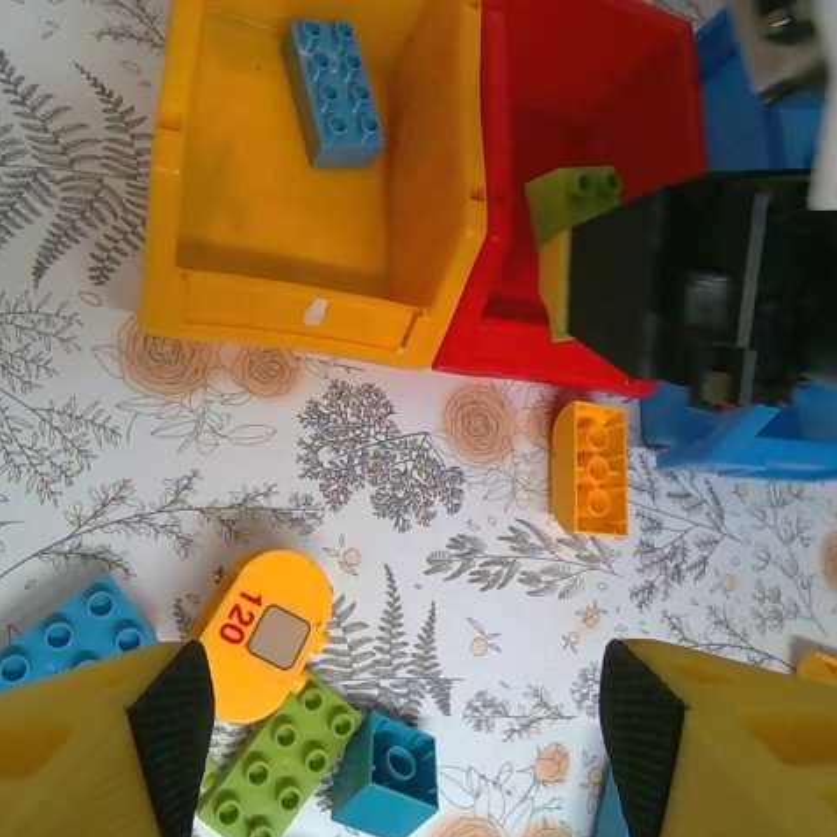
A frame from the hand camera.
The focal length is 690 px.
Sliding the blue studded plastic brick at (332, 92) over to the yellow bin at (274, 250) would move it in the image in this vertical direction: down.
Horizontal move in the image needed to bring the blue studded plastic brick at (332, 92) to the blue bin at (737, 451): right.
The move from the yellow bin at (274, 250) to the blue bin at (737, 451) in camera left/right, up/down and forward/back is 21 cm right, 9 cm down and 0 cm forward.
